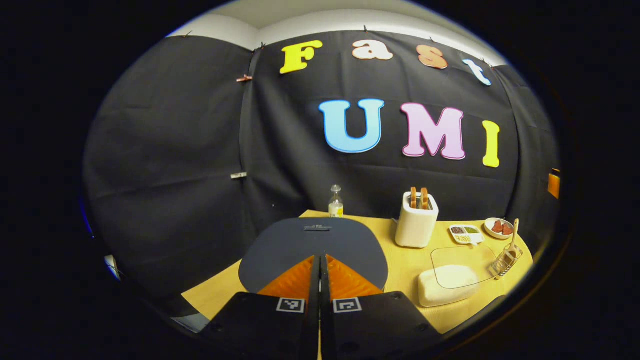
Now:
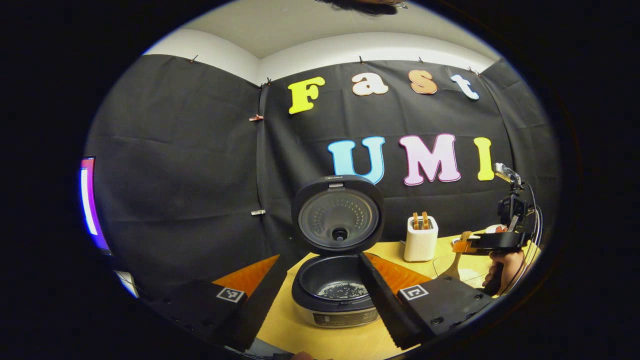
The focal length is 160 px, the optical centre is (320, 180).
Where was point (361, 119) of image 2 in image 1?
[359, 80]
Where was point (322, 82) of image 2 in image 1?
[319, 45]
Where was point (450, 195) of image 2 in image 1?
[453, 174]
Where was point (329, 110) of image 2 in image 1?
[324, 70]
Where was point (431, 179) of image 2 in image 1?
[433, 152]
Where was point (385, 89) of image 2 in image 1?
[389, 56]
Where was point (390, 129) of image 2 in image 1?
[391, 94]
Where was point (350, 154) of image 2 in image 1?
[344, 115]
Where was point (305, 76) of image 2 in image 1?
[302, 40]
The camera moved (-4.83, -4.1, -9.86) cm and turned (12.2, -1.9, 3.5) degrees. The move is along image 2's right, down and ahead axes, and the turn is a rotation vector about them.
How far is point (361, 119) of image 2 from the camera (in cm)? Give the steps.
In image 1: (359, 80)
Lens distortion: too large to triangulate
Depth by eye: about 88.0 cm
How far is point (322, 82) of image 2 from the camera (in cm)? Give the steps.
In image 1: (319, 45)
Lens distortion: too large to triangulate
Depth by eye: about 94.5 cm
